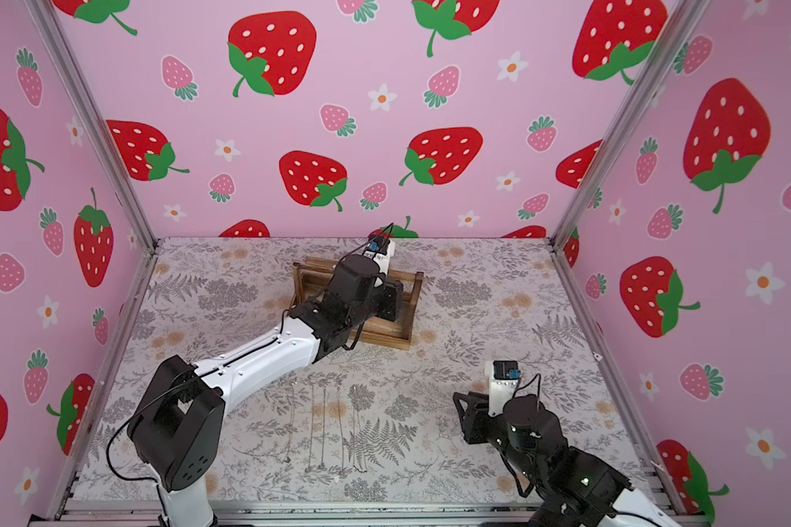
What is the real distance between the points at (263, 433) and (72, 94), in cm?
81.4
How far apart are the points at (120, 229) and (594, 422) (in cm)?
120.9
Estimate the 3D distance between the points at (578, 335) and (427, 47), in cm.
75.1
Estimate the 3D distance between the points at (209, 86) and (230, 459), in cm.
78.9
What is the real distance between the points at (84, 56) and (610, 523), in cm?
118.9
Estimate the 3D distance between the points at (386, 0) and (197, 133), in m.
0.505
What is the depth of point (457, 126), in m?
1.019
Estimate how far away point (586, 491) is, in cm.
55.8
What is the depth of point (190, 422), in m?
0.460
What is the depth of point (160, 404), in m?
0.482
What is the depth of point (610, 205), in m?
1.055
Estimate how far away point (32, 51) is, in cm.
79.3
